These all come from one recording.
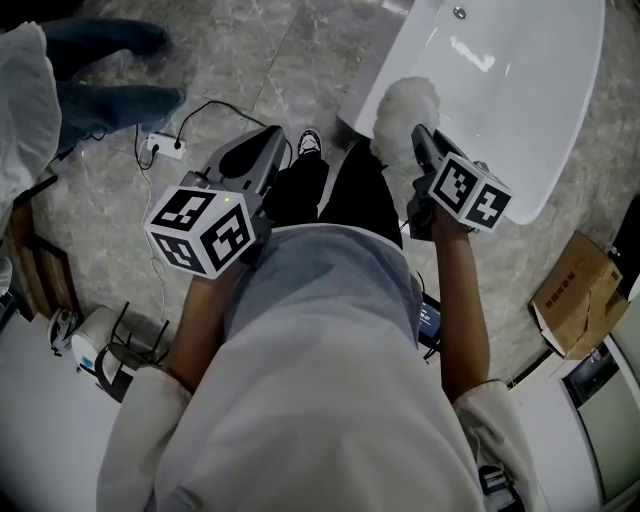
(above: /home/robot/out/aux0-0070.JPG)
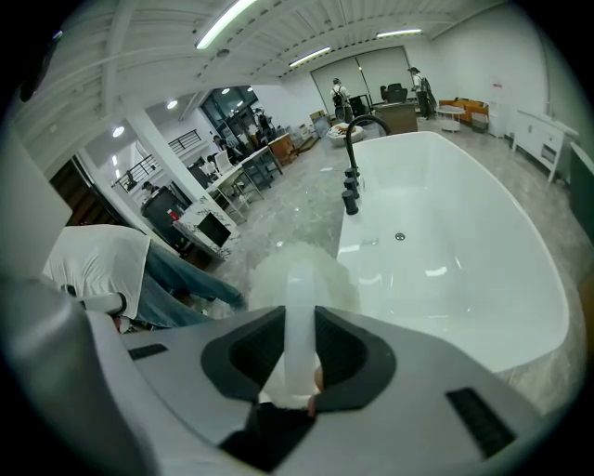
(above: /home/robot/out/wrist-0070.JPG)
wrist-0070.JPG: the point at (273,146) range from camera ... 3.48 m
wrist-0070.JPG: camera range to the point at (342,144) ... 2.85 m
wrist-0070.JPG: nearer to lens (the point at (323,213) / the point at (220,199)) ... The point at (323,213)
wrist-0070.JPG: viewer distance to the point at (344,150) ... 2.66 m
